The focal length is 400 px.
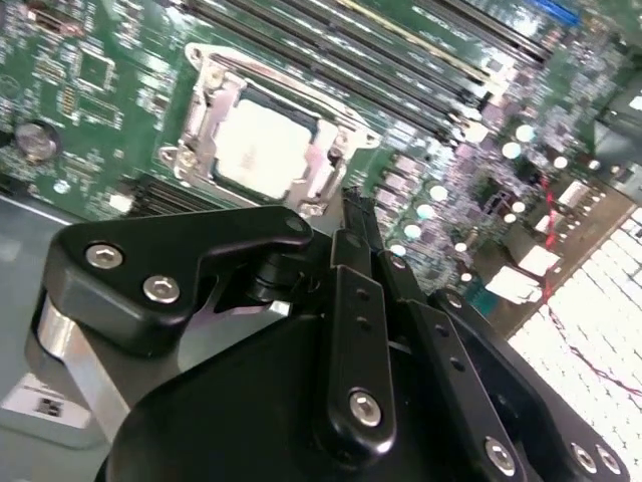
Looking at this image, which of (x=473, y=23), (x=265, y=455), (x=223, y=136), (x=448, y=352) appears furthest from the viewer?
(x=223, y=136)

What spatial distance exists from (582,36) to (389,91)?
0.289ft

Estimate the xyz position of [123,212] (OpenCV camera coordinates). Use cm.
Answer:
(-10.8, -1.5, 21.7)

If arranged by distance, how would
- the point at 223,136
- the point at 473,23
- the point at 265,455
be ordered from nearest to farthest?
the point at 265,455 < the point at 473,23 < the point at 223,136

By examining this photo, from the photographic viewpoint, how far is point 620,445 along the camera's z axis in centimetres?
14.5

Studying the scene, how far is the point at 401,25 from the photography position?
0.18 m

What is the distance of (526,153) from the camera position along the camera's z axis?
204 mm

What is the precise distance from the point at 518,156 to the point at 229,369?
192 mm

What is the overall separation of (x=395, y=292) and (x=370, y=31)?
12.9 cm

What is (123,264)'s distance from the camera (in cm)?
7.3

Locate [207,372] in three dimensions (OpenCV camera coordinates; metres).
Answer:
(-0.019, 0.022, 0.066)

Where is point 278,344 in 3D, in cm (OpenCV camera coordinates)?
(-0.8, 2.1, 7.8)

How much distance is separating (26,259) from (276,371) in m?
0.19

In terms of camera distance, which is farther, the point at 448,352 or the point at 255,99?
the point at 255,99

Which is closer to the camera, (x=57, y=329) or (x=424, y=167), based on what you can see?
(x=57, y=329)

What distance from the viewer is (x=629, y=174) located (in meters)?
0.18

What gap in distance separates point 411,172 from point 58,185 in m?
0.20

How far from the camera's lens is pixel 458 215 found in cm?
22.3

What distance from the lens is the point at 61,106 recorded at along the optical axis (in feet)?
0.68

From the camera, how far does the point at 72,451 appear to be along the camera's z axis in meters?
0.14

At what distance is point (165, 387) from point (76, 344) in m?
0.02

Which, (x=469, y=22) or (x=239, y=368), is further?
(x=469, y=22)

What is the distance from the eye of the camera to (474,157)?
0.21 m
